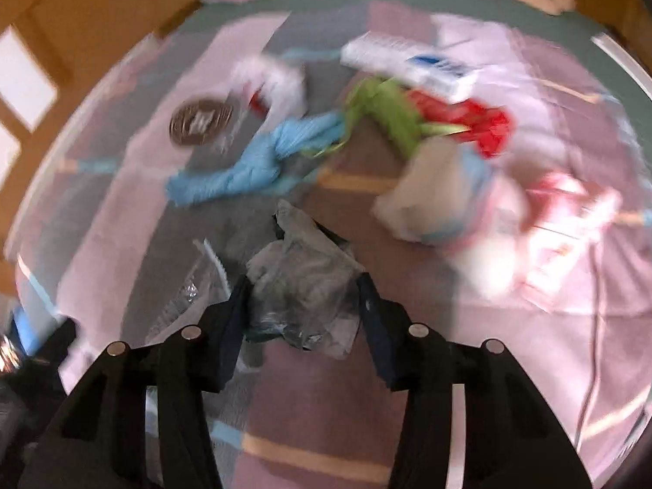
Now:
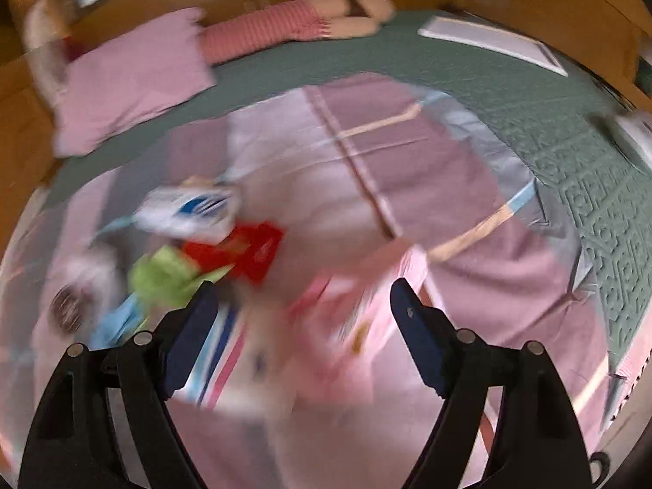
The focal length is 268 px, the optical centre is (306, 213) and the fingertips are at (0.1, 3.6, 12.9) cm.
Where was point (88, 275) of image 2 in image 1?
[271, 79]
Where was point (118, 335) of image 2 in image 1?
[297, 148]
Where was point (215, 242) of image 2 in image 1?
[447, 101]
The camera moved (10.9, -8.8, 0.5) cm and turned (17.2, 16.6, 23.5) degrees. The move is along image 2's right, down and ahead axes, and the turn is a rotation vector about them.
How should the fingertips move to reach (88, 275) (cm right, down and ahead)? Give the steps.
Same point in image 1: (271, 79)
Lens distortion: too large to triangulate
Estimated depth ≈ 21.8 cm
Right of the camera ≈ -24.3 cm
Down from the camera ≈ 7.0 cm
From the fingertips = (right, down, depth) - fingertips = (-24.3, 7.0, 21.8) - (0.1, 3.6, 12.9) = (-24.4, 3.4, 8.9) cm
Between the fingers? no
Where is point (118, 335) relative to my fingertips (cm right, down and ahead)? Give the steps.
Same point in image 1: (297, 148)
Lens distortion: too large to triangulate
Estimated depth ≈ 19.7 cm
Right of the camera ≈ -18.7 cm
Down from the camera ≈ 12.1 cm
From the fingertips = (right, down, depth) - fingertips = (-18.7, 12.1, 19.7) - (0.1, 3.6, 12.9) = (-18.8, 8.5, 6.8) cm
Between the fingers? no
